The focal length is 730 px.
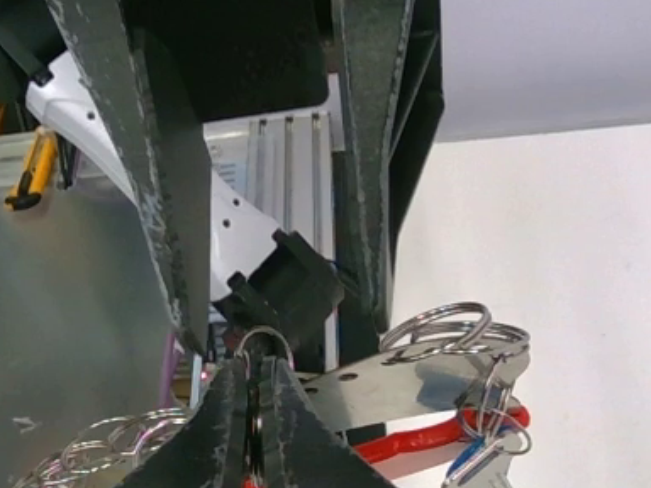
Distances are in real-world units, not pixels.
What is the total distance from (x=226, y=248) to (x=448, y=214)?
263 millimetres

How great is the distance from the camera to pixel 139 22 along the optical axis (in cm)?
17.5

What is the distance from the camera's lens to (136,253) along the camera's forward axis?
0.726m

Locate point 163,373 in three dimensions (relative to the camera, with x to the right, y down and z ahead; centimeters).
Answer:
(-14.5, 11.5, 63.6)

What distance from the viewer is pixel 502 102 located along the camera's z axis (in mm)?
799

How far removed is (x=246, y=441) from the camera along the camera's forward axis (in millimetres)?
103

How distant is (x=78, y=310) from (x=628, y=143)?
0.562 meters

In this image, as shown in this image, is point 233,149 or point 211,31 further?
point 233,149

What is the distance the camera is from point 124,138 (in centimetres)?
17.1

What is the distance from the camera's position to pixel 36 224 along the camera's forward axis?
76.6 cm

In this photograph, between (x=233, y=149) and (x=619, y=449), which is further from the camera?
(x=233, y=149)

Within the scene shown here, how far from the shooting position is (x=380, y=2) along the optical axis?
0.533ft

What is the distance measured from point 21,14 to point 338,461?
461mm

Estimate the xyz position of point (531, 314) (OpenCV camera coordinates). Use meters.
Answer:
(0.174, 0.061, 0.638)

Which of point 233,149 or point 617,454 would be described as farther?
point 233,149

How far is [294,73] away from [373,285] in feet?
0.234

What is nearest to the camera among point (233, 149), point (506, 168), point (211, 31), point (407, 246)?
point (211, 31)

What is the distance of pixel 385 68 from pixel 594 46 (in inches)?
25.77

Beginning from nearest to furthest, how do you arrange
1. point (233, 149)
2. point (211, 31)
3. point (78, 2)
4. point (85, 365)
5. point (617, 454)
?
1. point (78, 2)
2. point (211, 31)
3. point (617, 454)
4. point (85, 365)
5. point (233, 149)

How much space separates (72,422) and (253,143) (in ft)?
1.189

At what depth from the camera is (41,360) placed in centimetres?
65.7

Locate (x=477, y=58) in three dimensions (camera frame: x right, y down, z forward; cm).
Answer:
(14.9, -18.4, 75.7)

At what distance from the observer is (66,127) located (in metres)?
0.503
